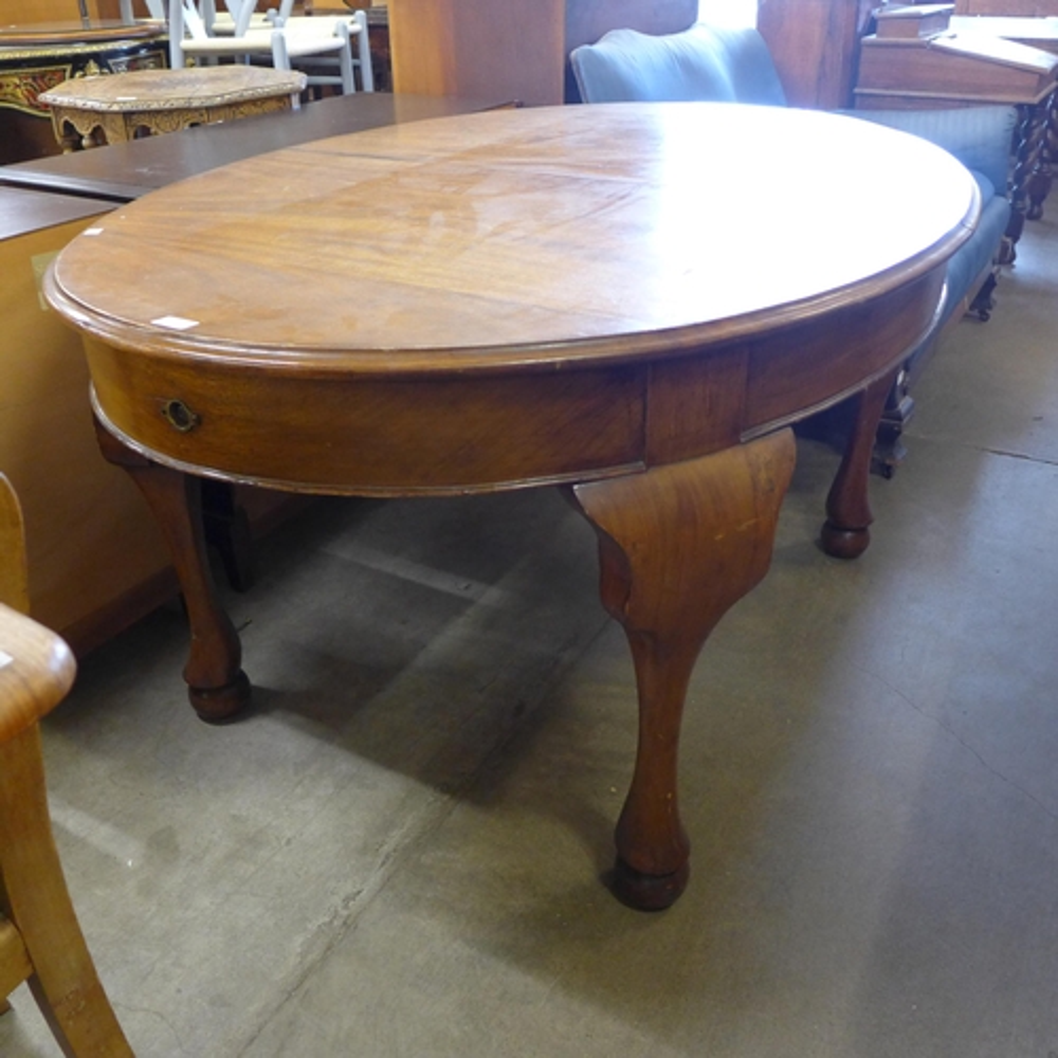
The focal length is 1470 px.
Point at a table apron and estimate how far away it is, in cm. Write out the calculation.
Location: (498, 407)
Edges: (123, 439), (929, 324)
Apparent size = √((929 − 123)² + (439 − 324)²) = 814 px
Actual size ≈ 100.0 cm
Distance = focal length × actual size / apparent size = 1470 × 100.0 / 814 = 180.6 cm
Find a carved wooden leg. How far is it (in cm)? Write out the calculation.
Location: (673, 616)
Edges: (631, 904), (707, 455)
Apparent size = √((707 − 631)² + (904 − 455)²) = 455 px
Actual size ≈ 58.8 cm
Distance = focal length × actual size / apparent size = 1470 × 58.8 / 455 = 190.0 cm
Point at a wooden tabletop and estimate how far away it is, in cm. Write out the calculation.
Location: (521, 238)
Edges: (58, 282), (972, 199)
Apparent size = √((972 − 58)² + (282 − 199)²) = 918 px
Actual size ≈ 127.8 cm
Distance = focal length × actual size / apparent size = 1470 × 127.8 / 918 = 204.6 cm
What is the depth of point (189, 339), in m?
1.762
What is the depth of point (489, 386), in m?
1.740
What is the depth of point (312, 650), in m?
2.826
